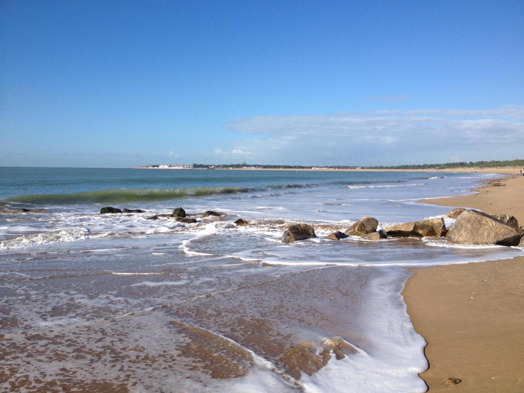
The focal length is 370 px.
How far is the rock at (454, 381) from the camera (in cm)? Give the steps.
Opposite edges: (445, 380), (461, 381)
Physical size: about 13.1 cm
Size in the image = sqrt((461 - 445)^2 + (381 - 380)^2) = 16 px
Depth = focal length * physical size / size in the image = 370 * 13.1 / 16 = 302.9 cm
